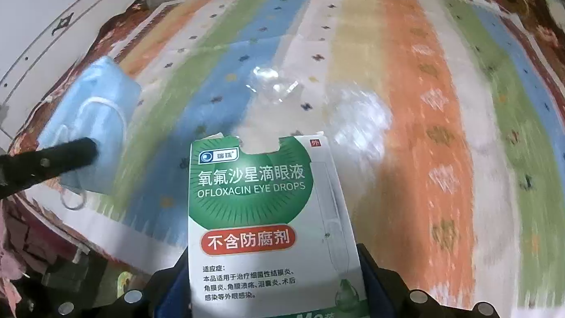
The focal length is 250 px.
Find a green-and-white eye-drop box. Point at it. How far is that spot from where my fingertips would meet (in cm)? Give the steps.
Where the fingertips would meet: pixel (277, 254), depth ≈ 12.9 cm
Green-and-white eye-drop box: pixel (277, 279), depth ≈ 9.1 cm
Ahead = object depth − fingertip depth = 9.1 − 12.9 = -3.8 cm
Right of the fingertips ≈ 0.0 cm
Down from the fingertips ≈ -0.1 cm
Total distance = √(ahead² + right² + down²) = √((-3.8)² + 0.0² + (-0.1)²) = 3.8 cm
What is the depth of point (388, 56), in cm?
35.9
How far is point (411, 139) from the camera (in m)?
0.281
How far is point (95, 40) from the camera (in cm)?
74.3
